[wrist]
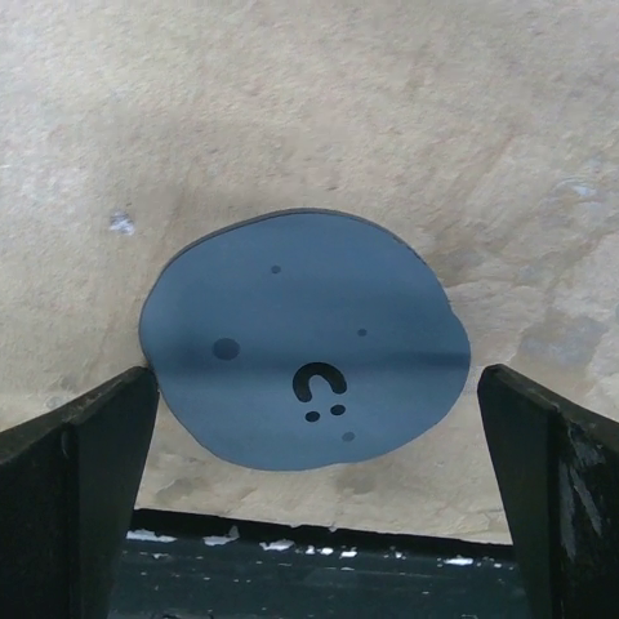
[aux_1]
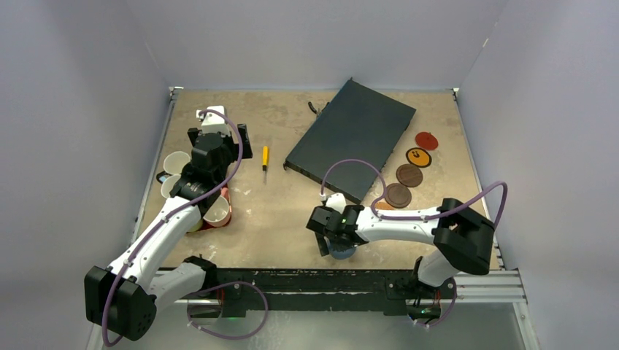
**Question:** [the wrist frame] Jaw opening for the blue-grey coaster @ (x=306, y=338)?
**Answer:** 8.0cm.

